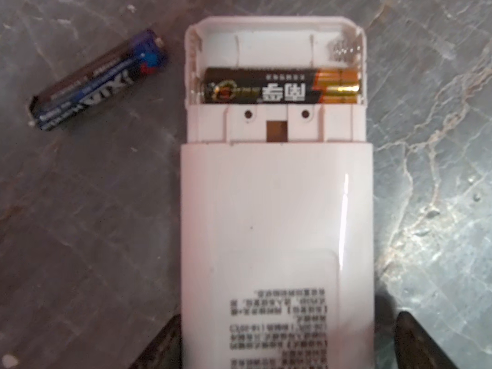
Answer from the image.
Query: Imagine someone sliding the dark blue battery over to the white remote control. Right or left, in the image? Answer in JSON.
Result: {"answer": "right"}
Query: Should the dark blue battery go down or up in the frame in order to reach the white remote control? Answer in JSON.
Result: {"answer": "down"}
Query: If the gripper were moved 0.54 inches forward, would its fingertips stop short of the dark blue battery? Answer in JSON.
Result: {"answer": true}
